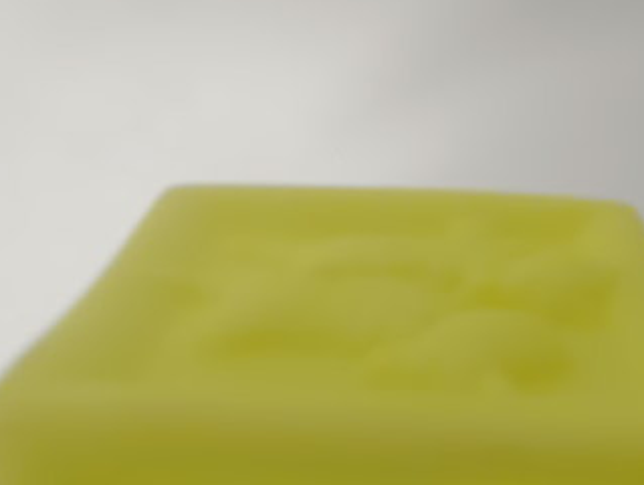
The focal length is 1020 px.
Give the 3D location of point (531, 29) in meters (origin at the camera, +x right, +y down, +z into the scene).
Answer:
(0.054, -0.055, 0.259)

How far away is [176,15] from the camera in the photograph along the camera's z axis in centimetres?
26.5

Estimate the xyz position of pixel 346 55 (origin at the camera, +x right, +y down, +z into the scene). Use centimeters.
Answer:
(0.6, -4.9, 26.5)

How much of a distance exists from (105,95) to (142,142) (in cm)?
1.5

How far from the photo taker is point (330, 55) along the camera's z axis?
10.44 inches

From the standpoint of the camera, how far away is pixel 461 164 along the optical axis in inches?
10.74

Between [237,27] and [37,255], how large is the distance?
86 mm

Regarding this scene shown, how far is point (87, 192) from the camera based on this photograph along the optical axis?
0.929ft

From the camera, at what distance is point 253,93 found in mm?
270

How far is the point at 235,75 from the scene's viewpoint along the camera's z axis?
0.883 feet

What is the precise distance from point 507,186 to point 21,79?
0.433ft

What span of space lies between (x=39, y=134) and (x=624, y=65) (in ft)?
0.51

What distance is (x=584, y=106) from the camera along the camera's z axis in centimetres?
26.4

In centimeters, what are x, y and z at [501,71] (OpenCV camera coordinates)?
(4.7, -4.5, 26.3)

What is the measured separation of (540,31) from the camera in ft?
0.85

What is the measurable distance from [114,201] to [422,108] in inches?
3.46

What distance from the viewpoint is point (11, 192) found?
28.5 cm
